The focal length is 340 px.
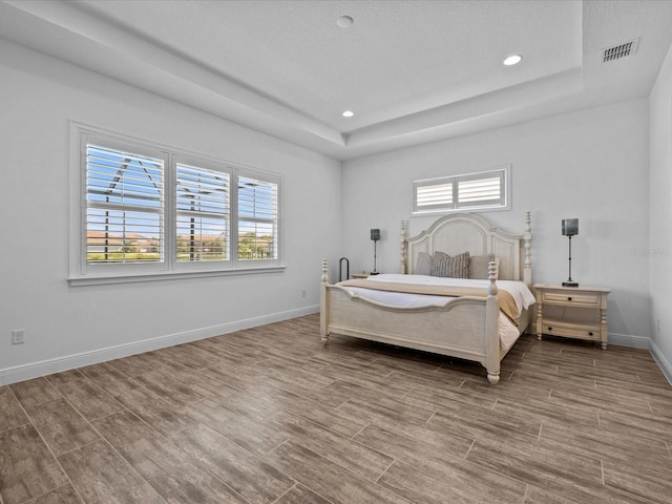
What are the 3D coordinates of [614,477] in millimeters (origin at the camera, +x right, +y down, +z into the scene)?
(1315, 1062, 1607)

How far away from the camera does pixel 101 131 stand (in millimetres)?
3242

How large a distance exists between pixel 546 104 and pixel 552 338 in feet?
8.91

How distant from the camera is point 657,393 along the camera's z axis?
8.32ft

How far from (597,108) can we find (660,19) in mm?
1727

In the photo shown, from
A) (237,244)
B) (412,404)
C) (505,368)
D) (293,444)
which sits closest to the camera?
(293,444)

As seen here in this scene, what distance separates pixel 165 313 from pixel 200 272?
1.93 feet

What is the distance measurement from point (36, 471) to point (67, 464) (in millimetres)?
123

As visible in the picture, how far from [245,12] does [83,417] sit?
309 centimetres

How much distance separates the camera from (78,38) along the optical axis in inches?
106

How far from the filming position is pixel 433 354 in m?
3.51

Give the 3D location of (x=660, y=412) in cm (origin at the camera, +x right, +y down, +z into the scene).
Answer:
(214, 105, 224)

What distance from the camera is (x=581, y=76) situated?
3484 mm

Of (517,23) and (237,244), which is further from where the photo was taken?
(237,244)

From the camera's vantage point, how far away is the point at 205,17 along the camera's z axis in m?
2.70

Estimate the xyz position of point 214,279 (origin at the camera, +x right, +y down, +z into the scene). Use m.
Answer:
(-1.51, 0.35, 4.25)

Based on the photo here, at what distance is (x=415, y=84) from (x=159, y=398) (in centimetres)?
385

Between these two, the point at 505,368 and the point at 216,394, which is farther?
the point at 505,368

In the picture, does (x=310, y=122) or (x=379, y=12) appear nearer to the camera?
(x=379, y=12)

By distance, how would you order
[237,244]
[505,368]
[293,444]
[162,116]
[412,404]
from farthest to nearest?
[237,244]
[162,116]
[505,368]
[412,404]
[293,444]

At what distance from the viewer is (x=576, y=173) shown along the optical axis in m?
4.07

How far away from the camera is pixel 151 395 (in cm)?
252

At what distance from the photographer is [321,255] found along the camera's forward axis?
5.84 metres
